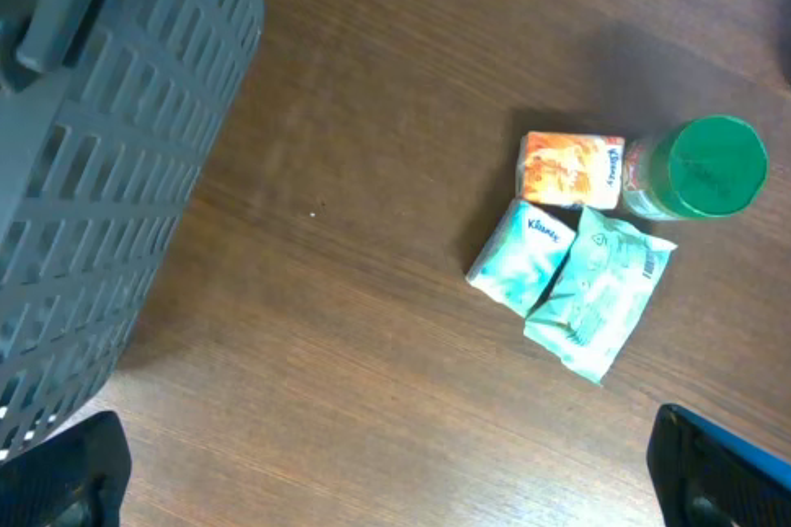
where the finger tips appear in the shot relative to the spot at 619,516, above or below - Above
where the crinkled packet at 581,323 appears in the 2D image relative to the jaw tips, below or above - Above
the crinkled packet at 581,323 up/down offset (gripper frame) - Down: 14 centimetres
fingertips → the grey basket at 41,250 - 18 centimetres
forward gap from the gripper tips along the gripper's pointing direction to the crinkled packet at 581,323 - 25 centimetres
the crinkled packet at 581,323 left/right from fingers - Right: 14 centimetres
